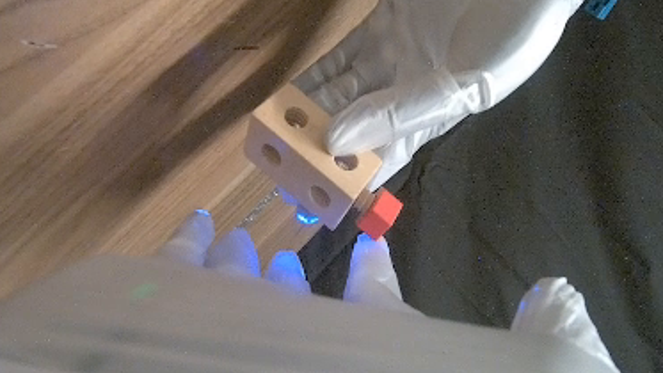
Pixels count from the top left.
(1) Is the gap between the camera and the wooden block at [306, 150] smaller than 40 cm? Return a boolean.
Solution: true
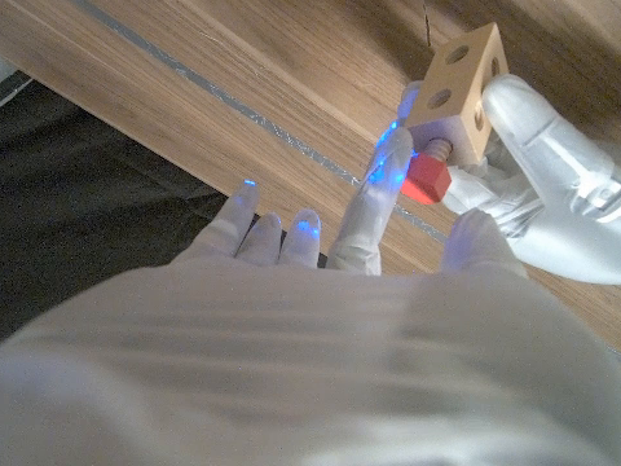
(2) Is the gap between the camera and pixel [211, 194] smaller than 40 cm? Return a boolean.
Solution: false
